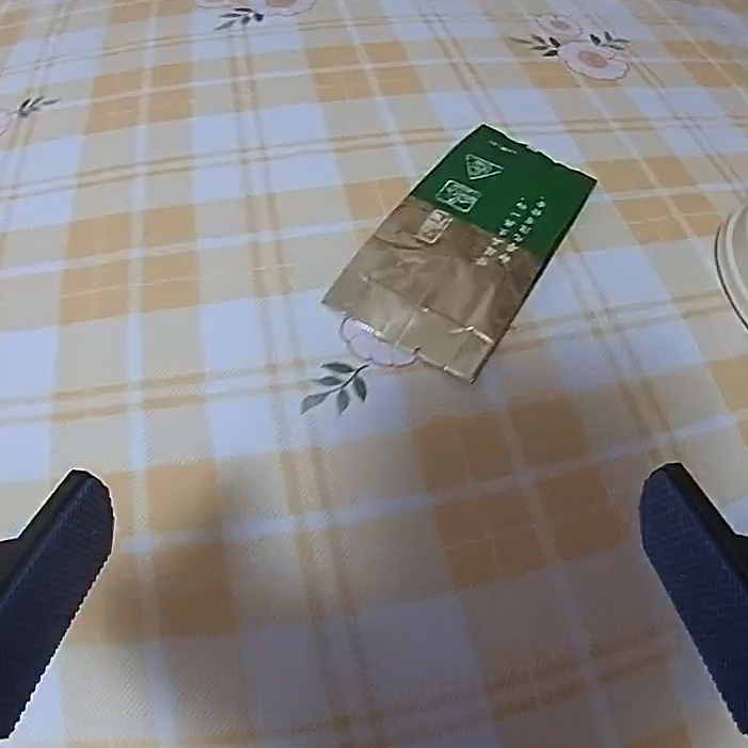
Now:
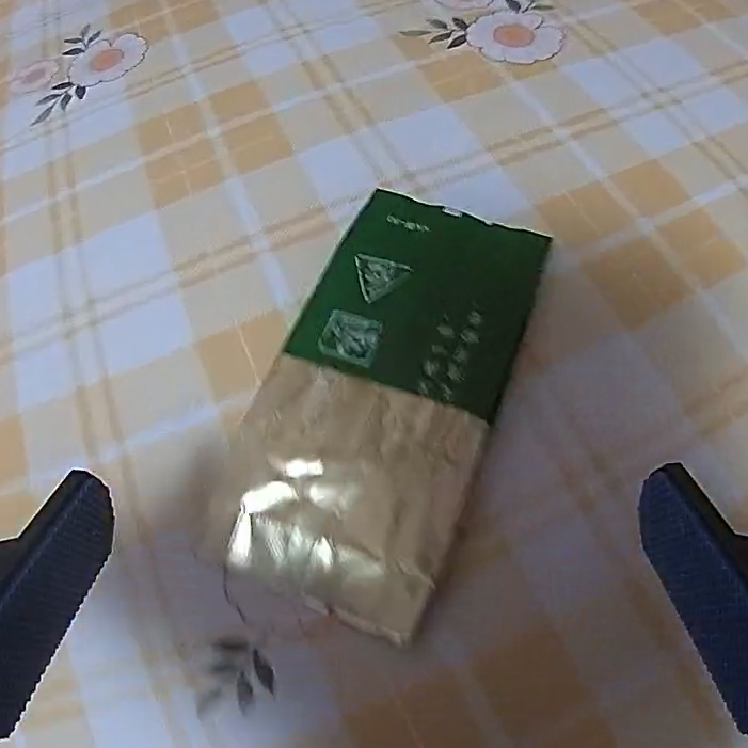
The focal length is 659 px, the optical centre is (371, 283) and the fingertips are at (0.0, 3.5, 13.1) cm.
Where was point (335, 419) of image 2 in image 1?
[441, 237]
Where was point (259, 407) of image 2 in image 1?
[386, 226]
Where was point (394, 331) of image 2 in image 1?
[487, 198]
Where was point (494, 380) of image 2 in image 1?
[548, 240]
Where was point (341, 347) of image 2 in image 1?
[451, 199]
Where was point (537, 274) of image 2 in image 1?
[584, 197]
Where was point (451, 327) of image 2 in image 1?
[526, 205]
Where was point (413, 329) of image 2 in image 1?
[500, 200]
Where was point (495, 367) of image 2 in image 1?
[550, 233]
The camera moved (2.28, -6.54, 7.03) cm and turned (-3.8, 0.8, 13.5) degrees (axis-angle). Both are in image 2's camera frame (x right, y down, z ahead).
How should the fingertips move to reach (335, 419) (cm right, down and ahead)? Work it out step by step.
In image 1: (441, 237)
Lens distortion: small
Corrected for the turn = (441, 237) rotated by (3.8, -0.8, -13.5) degrees = (414, 179)
Disparity in y = 179 − 419 = -240 px
Pixels from centre = 179 − 283 = -104 px
Depth = (focal length × move down − pixels from centre × move ahead) / disparity = (659 × (-6.54) − (-104) × 7.03) / (-240) = (-4309.86 − (-731.12)) / (-240) = -3578.74 / (-240) = 14.9 cm
Right of the camera = (x − centre x) × depth / focal length = (335 − 371) × 14.9 / 659 = -0.8 cm
Down from the camera = (y − centre y) × depth / focal length = (419 − 283) × 14.9 / 659 = 3.1 cm
Offset = (right, down, depth) − fingertips = (-0.8, 3.1, 14.9) − (0.0, 3.5, 13.1) = (-0.8, -0.4, 1.8) cm
If I closed now, would that point be between the fingertips? no
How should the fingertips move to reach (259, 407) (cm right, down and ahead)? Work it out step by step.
In image 1: (386, 226)
Lens distortion: small
Corrected for the turn = (386, 226) rotated by (3.8, -0.8, -13.5) degrees = (358, 181)
Disparity in y = 181 − 407 = -226 px
Pixels from centre = 181 − 283 = -102 px
Depth = (focal length × move down − pixels from centre × move ahead) / disparity = (659 × (-6.54) − (-102) × 7.03) / (-226) = (-4309.86 − (-717.06)) / (-226) = -3592.8 / (-226) = 15.9 cm
Right of the camera = (x − centre x) × depth / focal length = (259 − 371) × 15.9 / 659 = -2.7 cm
Down from the camera = (y − centre y) × depth / focal length = (407 − 283) × 15.9 / 659 = 3.0 cm
Offset = (right, down, depth) − fingertips = (-2.7, 3.0, 15.9) − (0.0, 3.5, 13.1) = (-2.7, -0.5, 2.8) cm
If I closed now, would that point be between the fingertips? no
